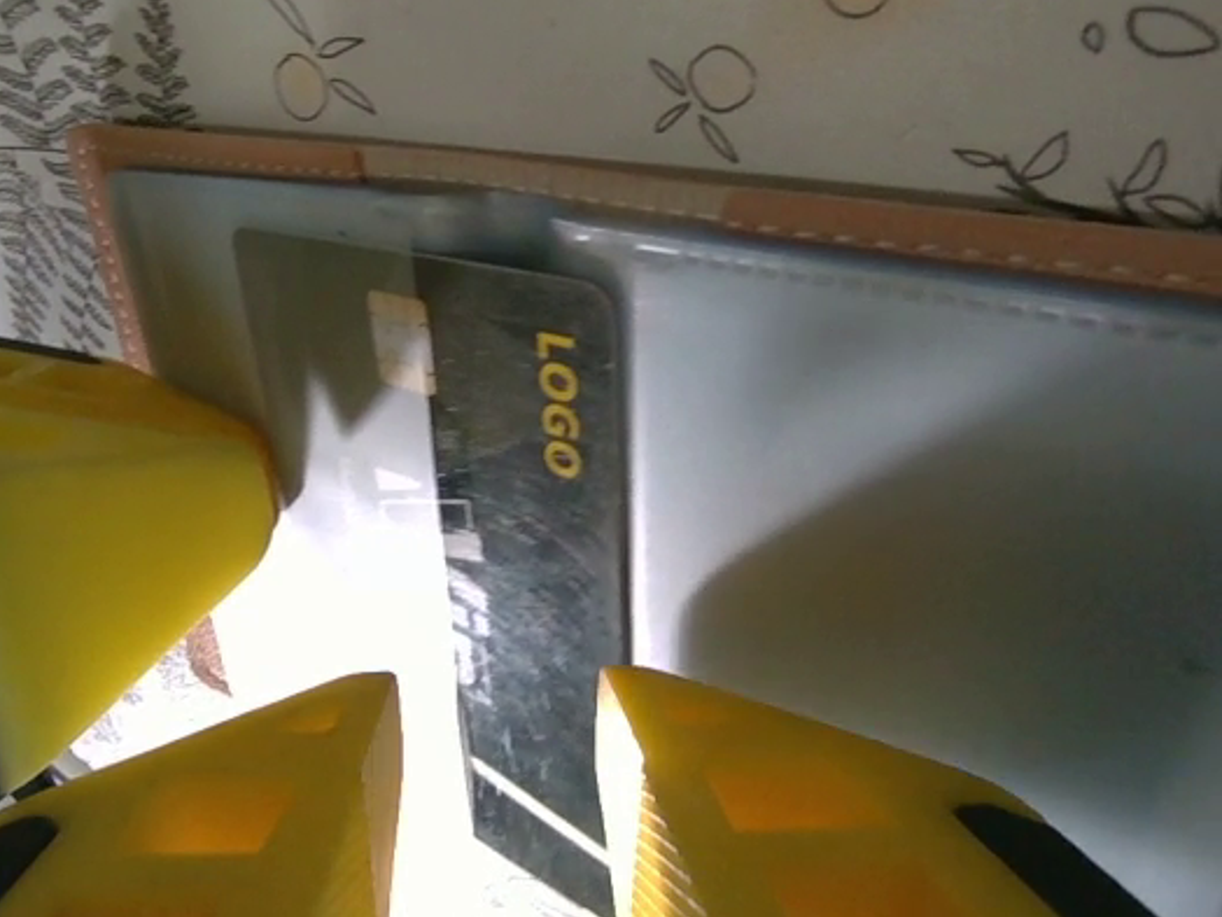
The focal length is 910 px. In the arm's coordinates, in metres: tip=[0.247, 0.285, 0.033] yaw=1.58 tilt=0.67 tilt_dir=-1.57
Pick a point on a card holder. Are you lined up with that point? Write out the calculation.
Card holder: at (903, 225)
Where the gripper would land if lowered straight down: (599, 613)
Offset right in the image ≈ 0.026 m
Offset up in the image ≈ 0.051 m
Image right, in the arm's axes = (cos(yaw), sin(yaw)) = (cos(1.58), sin(1.58)) = (-0.009, 1.000)
Image up, in the arm's axes = (-sin(yaw), cos(yaw)) = (-1.000, -0.009)
Move = offset right × image right + offset up × image up = 0.026 × (-0.009, 1.000) + 0.051 × (-1.000, -0.009) = (-0.051, 0.026) m
New position = tip + move = (0.247, 0.285) + (-0.051, 0.026) = (0.196, 0.311) m
Distance to move = √((-0.051)² + 0.026²) = 0.057 m
Lined up (within 0.02 m)? 0.057 ≥ 0.02, so no
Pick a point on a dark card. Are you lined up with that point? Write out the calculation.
Dark card: at (518, 463)
Where the gripper would land if lowered straight down: (599, 613)
Offset right in the image ≈ -0.011 m
Offset up in the image ≈ 0.017 m
Image right, in the arm's axes = (cos(yaw), sin(yaw)) = (cos(1.58), sin(1.58)) = (-0.009, 1.000)
Image up, in the arm's axes = (-sin(yaw), cos(yaw)) = (-1.000, -0.009)
Move = offset right × image right + offset up × image up = -0.011 × (-0.009, 1.000) + 0.017 × (-1.000, -0.009) = (-0.017, -0.011) m
New position = tip + move = (0.247, 0.285) + (-0.017, -0.011) = (0.230, 0.274) m
Distance to move = √((-0.017)² + (-0.011)²) = 0.02025 m
Lined up (within 0.02 m)? 0.02025 ≥ 0.02, so no
